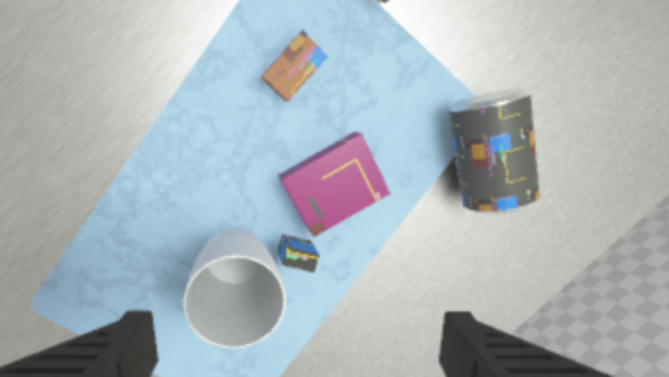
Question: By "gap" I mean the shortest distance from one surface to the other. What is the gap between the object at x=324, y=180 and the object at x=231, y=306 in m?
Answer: 0.05

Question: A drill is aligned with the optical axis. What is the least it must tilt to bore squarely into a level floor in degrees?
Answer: 17

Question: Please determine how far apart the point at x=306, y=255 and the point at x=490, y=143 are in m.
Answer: 0.20

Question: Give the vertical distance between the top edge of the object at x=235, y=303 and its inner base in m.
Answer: 0.11

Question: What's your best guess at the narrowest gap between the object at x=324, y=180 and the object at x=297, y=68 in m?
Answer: 0.06

